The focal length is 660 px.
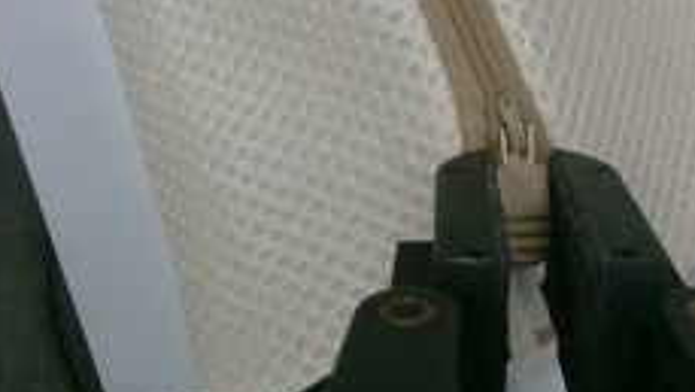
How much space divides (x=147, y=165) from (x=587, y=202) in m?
0.09

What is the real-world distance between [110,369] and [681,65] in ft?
0.44

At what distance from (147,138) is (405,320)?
8.1 cm

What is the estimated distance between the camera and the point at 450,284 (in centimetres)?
7.6

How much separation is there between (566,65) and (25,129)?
11.9 cm

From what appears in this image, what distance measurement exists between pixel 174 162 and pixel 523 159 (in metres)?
0.07

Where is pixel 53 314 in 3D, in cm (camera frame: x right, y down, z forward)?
(-8.8, 3.6, 22.2)

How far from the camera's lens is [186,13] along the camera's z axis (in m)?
0.13

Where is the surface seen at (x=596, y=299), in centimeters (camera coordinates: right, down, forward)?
(2.8, 1.2, 7.1)

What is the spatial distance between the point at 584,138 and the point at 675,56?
33 millimetres

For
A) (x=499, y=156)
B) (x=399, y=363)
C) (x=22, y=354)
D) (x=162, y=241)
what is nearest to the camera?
(x=399, y=363)

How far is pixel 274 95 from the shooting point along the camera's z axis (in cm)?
12.0

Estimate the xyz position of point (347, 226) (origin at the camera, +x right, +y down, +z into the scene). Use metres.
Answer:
(0.000, 0.005, 0.114)

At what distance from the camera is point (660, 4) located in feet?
0.41

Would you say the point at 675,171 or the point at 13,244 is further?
the point at 13,244

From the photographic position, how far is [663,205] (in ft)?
0.38

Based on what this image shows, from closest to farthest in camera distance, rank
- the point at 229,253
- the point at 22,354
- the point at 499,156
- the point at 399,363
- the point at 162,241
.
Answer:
the point at 399,363 → the point at 499,156 → the point at 229,253 → the point at 162,241 → the point at 22,354

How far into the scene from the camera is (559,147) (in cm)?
10.4

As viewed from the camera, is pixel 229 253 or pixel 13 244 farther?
pixel 13 244

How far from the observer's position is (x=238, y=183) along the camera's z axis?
121 millimetres

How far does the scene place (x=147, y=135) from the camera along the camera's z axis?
134 millimetres

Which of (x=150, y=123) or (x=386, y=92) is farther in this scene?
(x=150, y=123)

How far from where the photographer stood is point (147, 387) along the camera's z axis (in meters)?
0.15
